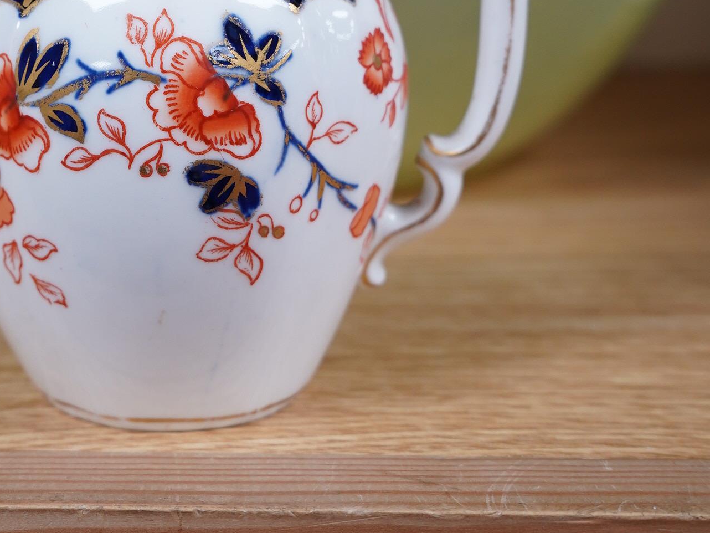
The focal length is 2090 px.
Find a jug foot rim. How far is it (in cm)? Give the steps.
Location: (169, 421)
Edge pixels: (56, 408), (296, 394)
Size in pixels = sqrt((296 - 56)^2 + (408 - 394)^2) = 240 px
Physical size ≈ 3.8 cm
Distance = focal length * physical size / size in pixels = 2090 * 3.8 / 240 = 33.1 cm
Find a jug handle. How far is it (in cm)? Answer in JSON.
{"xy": [492, 19], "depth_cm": 34.0}
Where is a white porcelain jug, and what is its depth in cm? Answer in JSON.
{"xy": [188, 101], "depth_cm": 31.0}
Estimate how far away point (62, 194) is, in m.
0.317
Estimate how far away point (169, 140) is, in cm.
31.1
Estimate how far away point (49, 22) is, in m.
0.315
